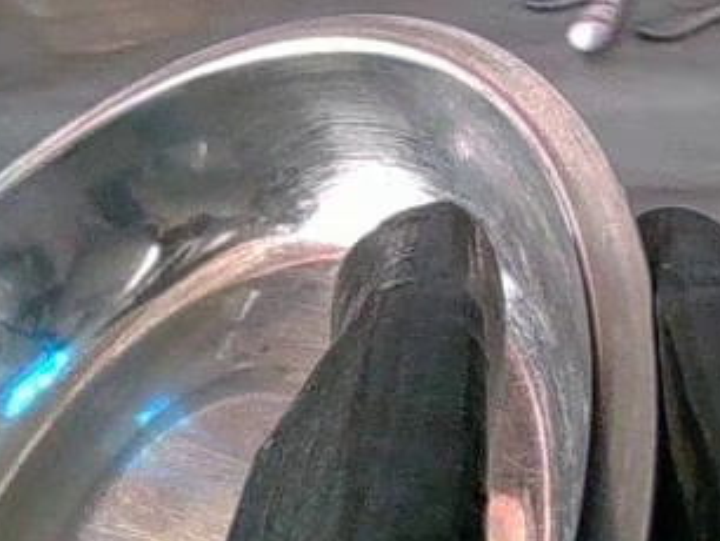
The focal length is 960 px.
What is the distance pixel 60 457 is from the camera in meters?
0.17

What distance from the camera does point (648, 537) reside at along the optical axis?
6.7 centimetres

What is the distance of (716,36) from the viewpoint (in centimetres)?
37.2

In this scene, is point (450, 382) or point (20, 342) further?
point (20, 342)

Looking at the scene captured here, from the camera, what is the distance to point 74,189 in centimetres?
17.1

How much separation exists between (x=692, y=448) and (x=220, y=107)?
0.373 feet

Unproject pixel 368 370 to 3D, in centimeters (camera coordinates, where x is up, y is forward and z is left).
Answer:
(-0.7, 7.1, -0.1)

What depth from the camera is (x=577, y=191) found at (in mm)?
95

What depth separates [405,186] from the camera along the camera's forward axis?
15.0 cm

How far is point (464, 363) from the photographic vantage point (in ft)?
0.23

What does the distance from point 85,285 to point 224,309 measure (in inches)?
1.01

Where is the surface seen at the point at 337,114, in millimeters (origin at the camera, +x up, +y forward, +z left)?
(25, 150, 3)

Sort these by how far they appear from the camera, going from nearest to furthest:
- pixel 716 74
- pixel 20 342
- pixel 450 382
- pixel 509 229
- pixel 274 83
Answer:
pixel 450 382 < pixel 509 229 < pixel 274 83 < pixel 20 342 < pixel 716 74

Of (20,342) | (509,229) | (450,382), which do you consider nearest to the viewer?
(450,382)

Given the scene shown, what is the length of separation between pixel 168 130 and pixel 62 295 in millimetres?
35

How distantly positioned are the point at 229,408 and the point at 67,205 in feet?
0.15

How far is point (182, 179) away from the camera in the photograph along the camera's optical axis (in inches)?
6.70

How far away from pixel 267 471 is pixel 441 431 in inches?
0.51

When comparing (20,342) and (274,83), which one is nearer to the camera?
(274,83)

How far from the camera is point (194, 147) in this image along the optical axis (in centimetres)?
16.7

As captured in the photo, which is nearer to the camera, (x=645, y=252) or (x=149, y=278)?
(x=645, y=252)

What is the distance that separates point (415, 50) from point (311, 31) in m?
0.02

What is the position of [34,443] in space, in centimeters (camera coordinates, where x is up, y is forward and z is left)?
(-2.9, 17.1, 5.5)
